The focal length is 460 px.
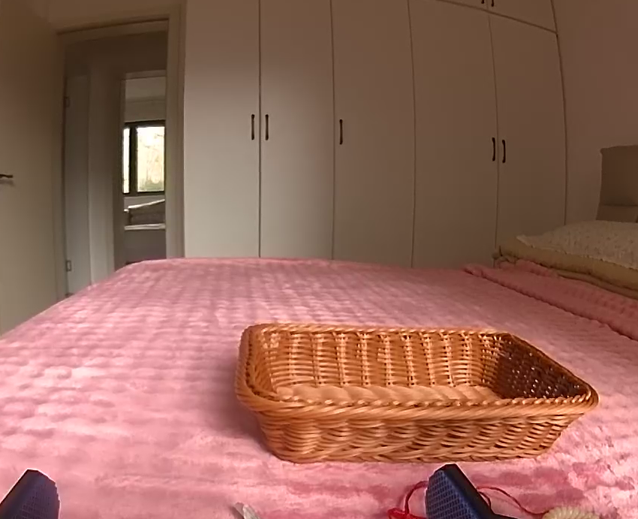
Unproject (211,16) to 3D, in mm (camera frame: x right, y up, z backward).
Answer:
(-472, 1231, -2040)

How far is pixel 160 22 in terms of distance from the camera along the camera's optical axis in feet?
8.456

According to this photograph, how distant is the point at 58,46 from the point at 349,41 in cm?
188.0

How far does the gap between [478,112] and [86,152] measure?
309.9 centimetres

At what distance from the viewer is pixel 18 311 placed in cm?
210.3

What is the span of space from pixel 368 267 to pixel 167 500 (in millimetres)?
1222

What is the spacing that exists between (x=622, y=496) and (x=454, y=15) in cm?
253.0

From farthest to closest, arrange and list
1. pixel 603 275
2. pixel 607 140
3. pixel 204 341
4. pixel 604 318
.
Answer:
pixel 607 140 → pixel 603 275 → pixel 604 318 → pixel 204 341

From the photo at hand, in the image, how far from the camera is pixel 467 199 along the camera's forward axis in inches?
91.72

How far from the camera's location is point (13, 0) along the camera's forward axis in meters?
1.814

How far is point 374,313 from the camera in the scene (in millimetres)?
801

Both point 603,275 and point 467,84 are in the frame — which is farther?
point 467,84

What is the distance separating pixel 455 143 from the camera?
90.14 inches

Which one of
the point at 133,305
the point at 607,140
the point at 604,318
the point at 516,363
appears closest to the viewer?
the point at 516,363

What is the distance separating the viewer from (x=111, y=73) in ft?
11.835

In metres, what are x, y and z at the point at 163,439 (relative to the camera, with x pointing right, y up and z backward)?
(-0.118, -0.136, -0.320)

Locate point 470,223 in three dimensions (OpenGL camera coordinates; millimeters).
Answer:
(799, 209, -2344)

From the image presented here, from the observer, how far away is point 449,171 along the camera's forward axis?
2301mm

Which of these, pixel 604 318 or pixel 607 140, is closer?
pixel 604 318

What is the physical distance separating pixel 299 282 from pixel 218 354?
1.906 ft

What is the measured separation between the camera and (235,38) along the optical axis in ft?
6.794

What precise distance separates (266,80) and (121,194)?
2.436m

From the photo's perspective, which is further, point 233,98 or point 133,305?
point 233,98
